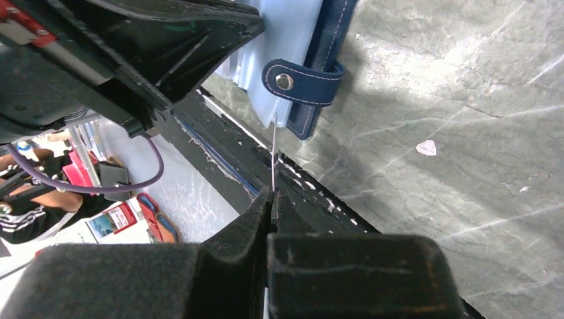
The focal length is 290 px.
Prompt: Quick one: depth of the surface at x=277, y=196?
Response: 12.6 centimetres

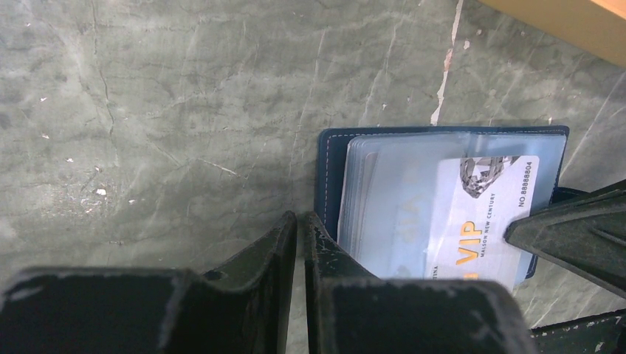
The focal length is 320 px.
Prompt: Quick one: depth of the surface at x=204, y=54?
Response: 11.9 centimetres

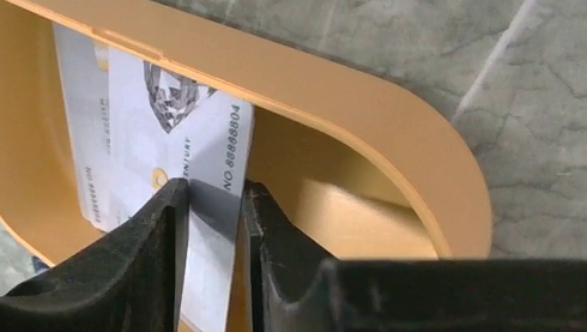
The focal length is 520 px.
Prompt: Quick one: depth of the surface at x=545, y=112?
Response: 12.6 centimetres

